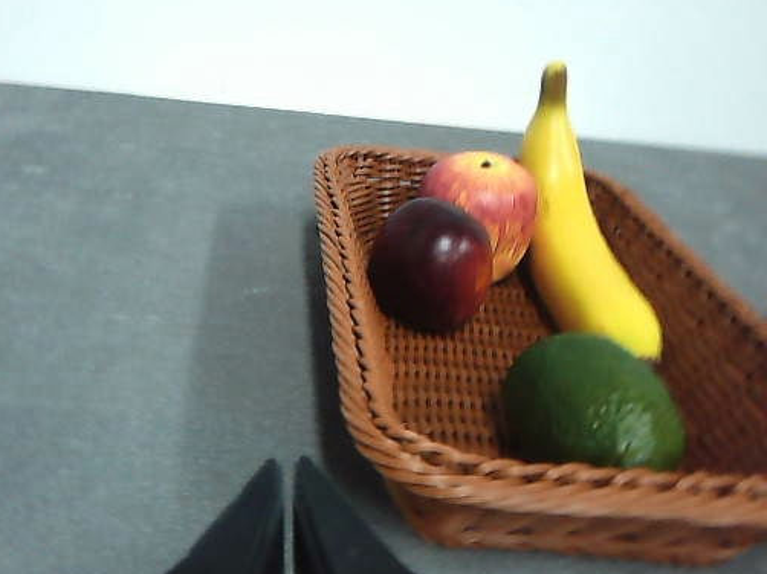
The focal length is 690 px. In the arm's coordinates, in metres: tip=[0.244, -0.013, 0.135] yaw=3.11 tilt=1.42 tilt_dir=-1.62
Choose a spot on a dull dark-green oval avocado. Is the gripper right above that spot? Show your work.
Dull dark-green oval avocado: at (592, 402)
Where the gripper would land: below the image
Offset right in the image ≈ 0.112 m
Offset up in the image ≈ 0.107 m
Image right, in the arm's axes = (cos(yaw), sin(yaw)) = (cos(3.11), sin(3.11)) = (-1.000, 0.032)
Image up, in the arm's axes = (-sin(yaw), cos(yaw)) = (-0.032, -1.000)
Move = offset right · image right + offset up · image up = 0.112 · (-1.000, 0.032) + 0.107 · (-0.032, -1.000) = (-0.115, -0.103) m
Target = tip + move = (0.244, -0.013) + (-0.115, -0.103) = (0.129, -0.116) m
Distance to move = √((-0.115)² + (-0.103)²) = 0.154 m
Lined up (within 0.02 m)? 0.154 ≥ 0.02, so no
